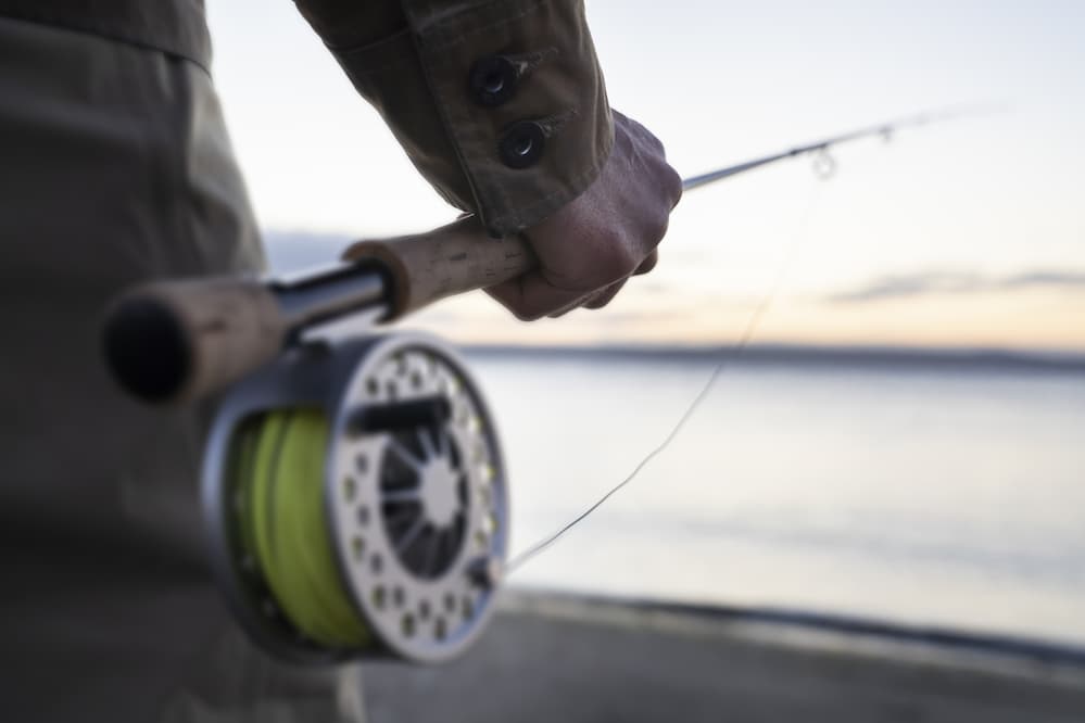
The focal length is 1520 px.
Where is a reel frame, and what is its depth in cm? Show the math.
Position in the image: (367, 498)
Edges: (341, 342), (409, 658)
Size in the image = √((409 - 341)² + (658 - 342)²) = 323 px
Actual size ≈ 11.2 cm
Depth = focal length · actual size / size in the image = 1520 · 11.2 / 323 = 52.7 cm
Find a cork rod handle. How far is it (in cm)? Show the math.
Position in the image: (273, 312)
Edges: (106, 360), (524, 243)
Size in the image = √((524 - 106)² + (360 - 243)²) = 434 px
Actual size ≈ 14.3 cm
Depth = focal length · actual size / size in the image = 1520 · 14.3 / 434 = 50.1 cm
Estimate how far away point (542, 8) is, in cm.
66.3
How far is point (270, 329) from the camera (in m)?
0.502
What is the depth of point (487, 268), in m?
0.706
